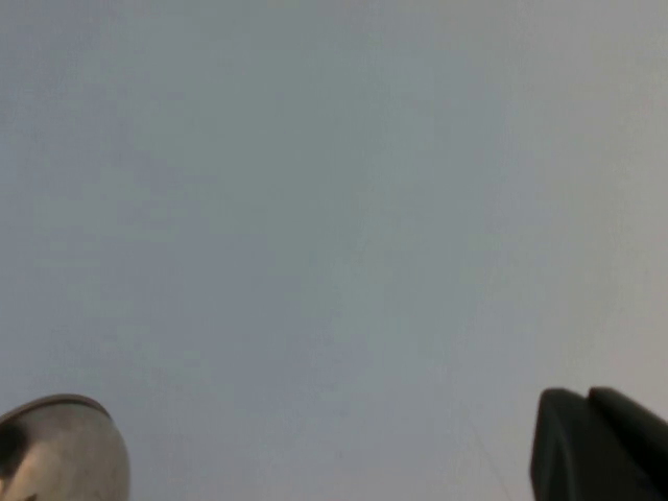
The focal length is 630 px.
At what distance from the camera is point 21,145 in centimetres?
41.0

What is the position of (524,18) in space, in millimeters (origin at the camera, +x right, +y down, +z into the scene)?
(121, -155, 403)

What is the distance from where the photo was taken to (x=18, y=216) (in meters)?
0.419

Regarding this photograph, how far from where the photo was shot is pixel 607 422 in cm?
10.1

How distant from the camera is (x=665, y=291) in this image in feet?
1.423

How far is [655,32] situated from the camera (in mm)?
405

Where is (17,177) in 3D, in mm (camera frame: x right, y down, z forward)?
(-204, -56, 414)

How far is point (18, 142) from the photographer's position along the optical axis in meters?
0.410

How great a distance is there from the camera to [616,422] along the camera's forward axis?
10.1 cm

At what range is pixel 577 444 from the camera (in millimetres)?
93

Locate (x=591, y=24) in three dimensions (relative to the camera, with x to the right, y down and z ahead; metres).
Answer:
(0.164, -0.152, 0.404)

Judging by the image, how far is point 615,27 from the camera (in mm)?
404
